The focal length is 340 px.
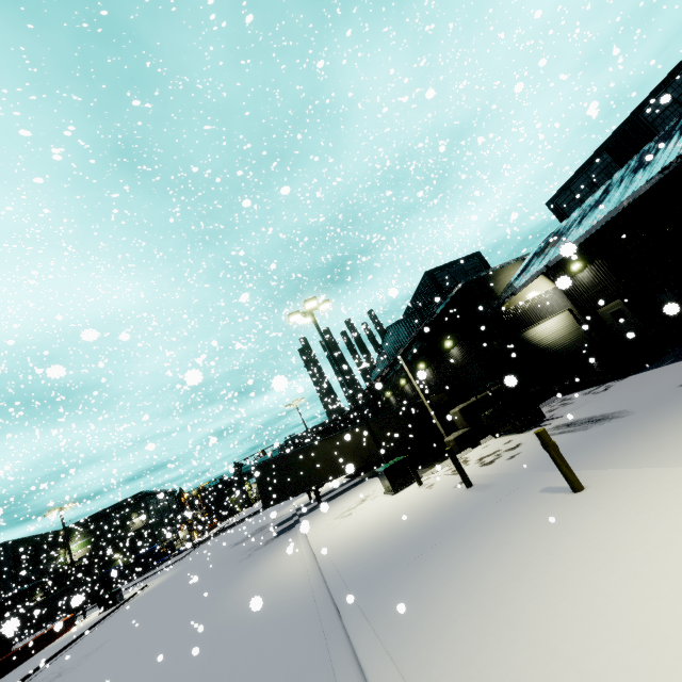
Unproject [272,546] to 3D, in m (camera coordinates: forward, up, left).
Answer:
(18.94, -11.39, 3.82)

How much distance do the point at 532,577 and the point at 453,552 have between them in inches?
80.4

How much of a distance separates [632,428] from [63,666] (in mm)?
25595

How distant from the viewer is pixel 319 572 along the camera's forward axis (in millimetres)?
9867

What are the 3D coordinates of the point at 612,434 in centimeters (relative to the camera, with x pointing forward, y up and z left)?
(844, -231, -671)

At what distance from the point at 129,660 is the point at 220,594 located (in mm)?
3387

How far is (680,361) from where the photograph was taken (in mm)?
11820

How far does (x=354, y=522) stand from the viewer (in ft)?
42.1

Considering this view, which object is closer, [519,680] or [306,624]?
[519,680]

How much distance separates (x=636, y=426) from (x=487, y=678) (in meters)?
7.47

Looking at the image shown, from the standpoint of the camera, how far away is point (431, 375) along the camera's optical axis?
28.0 metres

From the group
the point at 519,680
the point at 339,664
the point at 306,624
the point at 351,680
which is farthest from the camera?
the point at 306,624

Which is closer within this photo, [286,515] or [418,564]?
[418,564]

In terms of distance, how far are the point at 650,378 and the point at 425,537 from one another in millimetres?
10039

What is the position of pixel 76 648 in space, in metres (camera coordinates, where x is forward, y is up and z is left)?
(19.50, -17.58, 15.14)

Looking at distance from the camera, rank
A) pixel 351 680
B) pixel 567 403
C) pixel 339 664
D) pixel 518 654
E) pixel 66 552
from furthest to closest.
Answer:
pixel 66 552
pixel 567 403
pixel 339 664
pixel 351 680
pixel 518 654

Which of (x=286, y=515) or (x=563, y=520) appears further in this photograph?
(x=286, y=515)

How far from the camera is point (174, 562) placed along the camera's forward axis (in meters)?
44.1

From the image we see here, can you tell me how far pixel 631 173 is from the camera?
545 inches

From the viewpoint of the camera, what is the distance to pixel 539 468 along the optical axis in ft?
28.7

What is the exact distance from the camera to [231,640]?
846cm

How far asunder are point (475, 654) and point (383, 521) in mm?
7610

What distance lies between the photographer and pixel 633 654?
2.81 m
